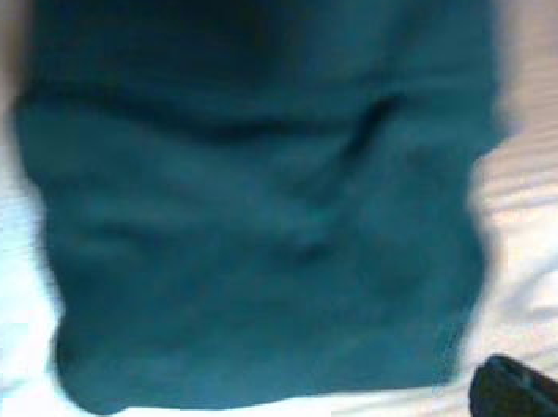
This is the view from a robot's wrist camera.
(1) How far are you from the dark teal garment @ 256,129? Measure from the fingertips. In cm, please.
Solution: 14.9
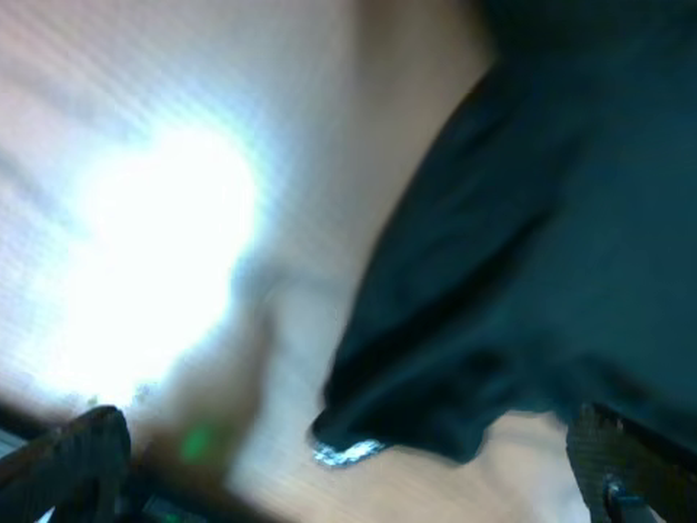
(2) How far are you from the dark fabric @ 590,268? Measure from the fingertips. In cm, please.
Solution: 23.0
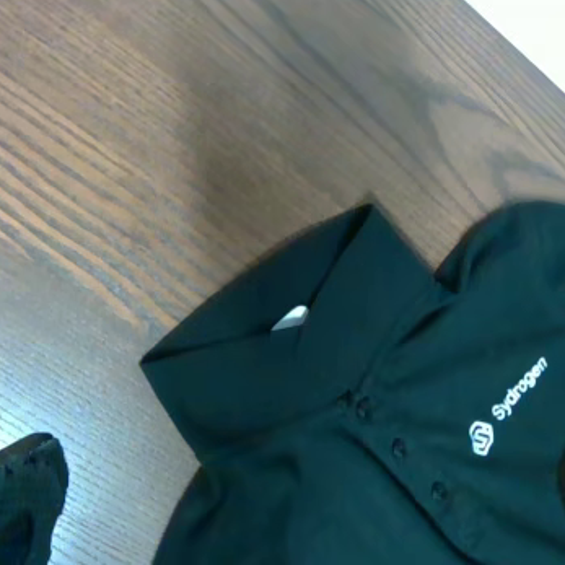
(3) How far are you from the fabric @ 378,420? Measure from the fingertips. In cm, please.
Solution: 27.5
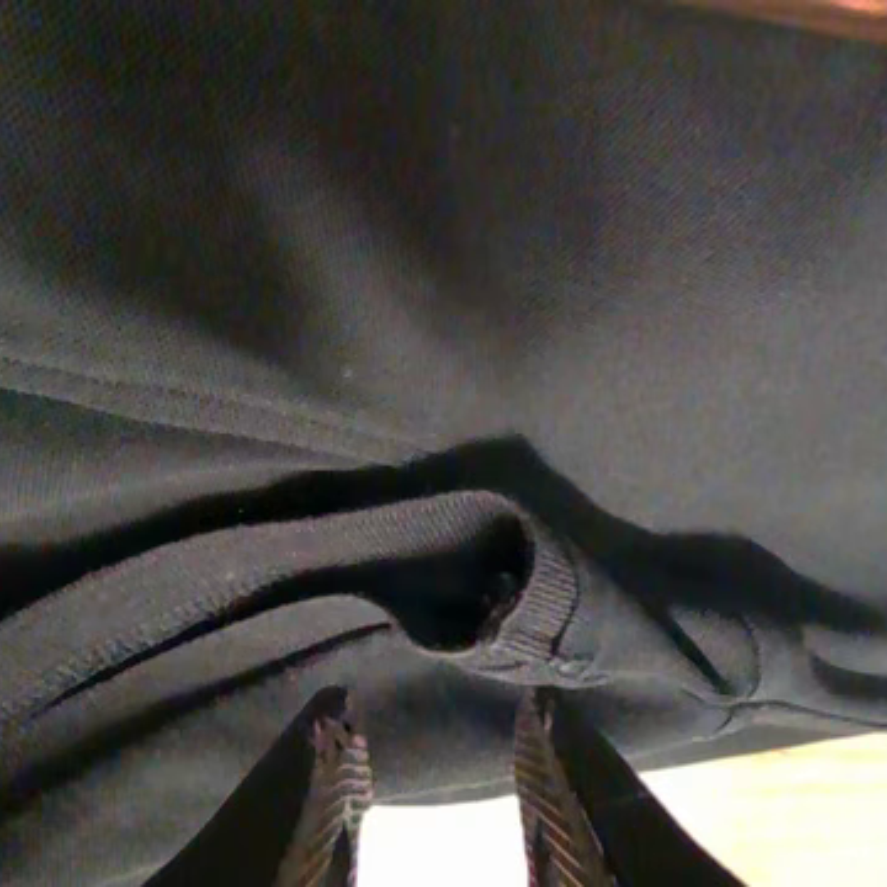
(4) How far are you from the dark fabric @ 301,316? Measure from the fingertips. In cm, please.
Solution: 6.2
